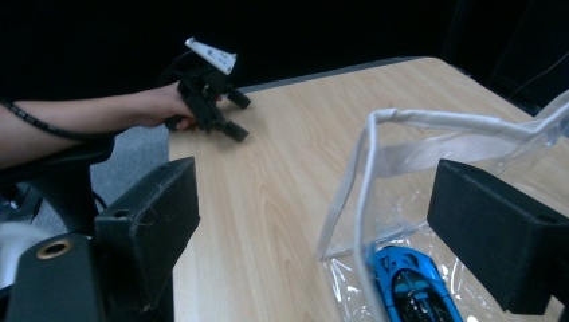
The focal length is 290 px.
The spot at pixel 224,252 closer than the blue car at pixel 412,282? no
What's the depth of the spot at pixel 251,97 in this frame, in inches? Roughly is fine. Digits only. 23
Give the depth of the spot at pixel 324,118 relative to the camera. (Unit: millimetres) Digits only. 515
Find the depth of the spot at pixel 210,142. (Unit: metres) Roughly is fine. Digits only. 0.48
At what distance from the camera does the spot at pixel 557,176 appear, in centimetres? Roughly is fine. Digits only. 40
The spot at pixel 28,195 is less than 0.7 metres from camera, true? no
